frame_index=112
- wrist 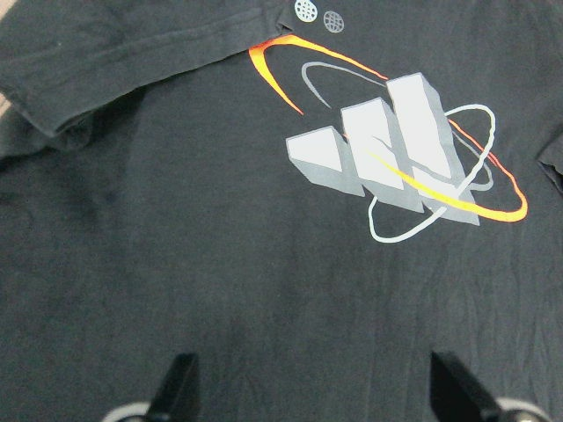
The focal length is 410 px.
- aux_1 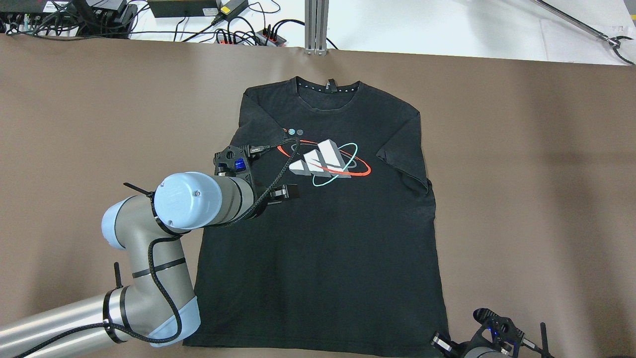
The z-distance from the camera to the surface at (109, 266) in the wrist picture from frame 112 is 22 cm.
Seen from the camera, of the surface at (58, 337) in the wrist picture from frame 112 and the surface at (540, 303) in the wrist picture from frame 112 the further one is the surface at (540, 303) in the wrist picture from frame 112.
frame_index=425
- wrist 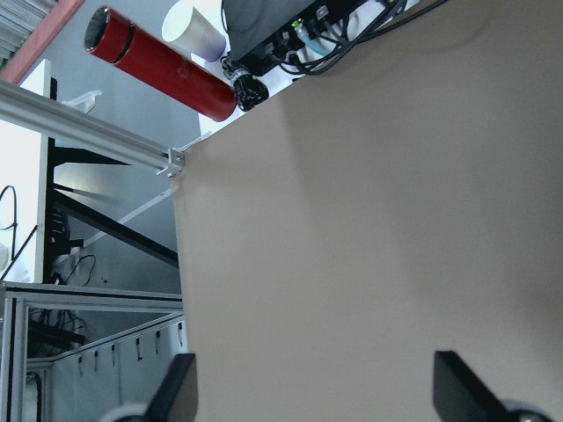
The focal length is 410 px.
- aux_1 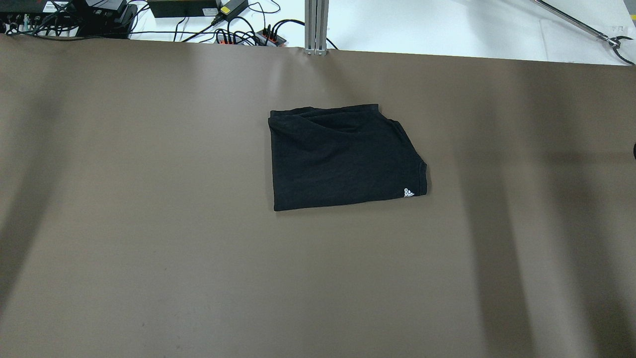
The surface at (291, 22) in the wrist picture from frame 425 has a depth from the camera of 55 cm.
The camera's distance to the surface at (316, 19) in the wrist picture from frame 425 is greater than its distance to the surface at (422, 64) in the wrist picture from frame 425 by 12 cm.
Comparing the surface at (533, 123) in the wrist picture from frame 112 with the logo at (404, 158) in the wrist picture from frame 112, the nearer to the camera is the logo at (404, 158) in the wrist picture from frame 112.
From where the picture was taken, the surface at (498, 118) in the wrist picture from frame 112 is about 36 cm away.
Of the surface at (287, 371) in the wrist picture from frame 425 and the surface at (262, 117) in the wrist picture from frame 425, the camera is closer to the surface at (287, 371) in the wrist picture from frame 425.
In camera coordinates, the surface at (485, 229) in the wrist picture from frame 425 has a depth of 35 cm.
